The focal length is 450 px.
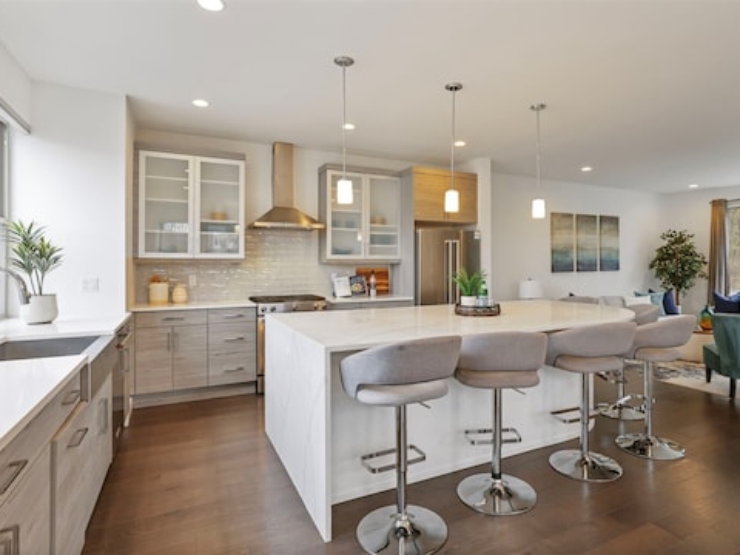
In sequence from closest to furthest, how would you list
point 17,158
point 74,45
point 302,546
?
point 302,546, point 74,45, point 17,158

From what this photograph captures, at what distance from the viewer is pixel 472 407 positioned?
284cm

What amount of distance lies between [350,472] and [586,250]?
653 cm

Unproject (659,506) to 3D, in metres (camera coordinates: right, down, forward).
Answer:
(1.53, 1.21, 2.25)

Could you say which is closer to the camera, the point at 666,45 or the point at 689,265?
the point at 666,45

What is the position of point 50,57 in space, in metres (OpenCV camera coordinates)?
(-2.11, -1.46, 3.24)

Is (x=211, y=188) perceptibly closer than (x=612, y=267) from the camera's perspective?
Yes

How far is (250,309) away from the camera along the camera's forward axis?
4.56 metres

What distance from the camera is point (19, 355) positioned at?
2.74m

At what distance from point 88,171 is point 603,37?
12.6ft

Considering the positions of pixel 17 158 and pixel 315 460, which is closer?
pixel 315 460

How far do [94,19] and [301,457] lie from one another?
272 cm

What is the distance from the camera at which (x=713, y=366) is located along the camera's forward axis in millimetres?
4227

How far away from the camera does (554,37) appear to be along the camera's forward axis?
8.76 feet

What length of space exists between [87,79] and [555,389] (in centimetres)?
412

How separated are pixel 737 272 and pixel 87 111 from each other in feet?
30.8

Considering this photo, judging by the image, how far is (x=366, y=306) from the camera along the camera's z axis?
16.9 ft

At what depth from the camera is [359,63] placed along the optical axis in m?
3.13

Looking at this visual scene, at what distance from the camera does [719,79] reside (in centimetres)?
316

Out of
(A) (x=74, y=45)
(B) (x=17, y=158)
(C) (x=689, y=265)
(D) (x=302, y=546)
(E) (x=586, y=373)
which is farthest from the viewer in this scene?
(C) (x=689, y=265)

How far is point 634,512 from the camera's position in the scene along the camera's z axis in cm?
221

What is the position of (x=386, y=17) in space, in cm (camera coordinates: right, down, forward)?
(10, -146, 255)

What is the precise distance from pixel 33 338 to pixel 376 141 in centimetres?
353
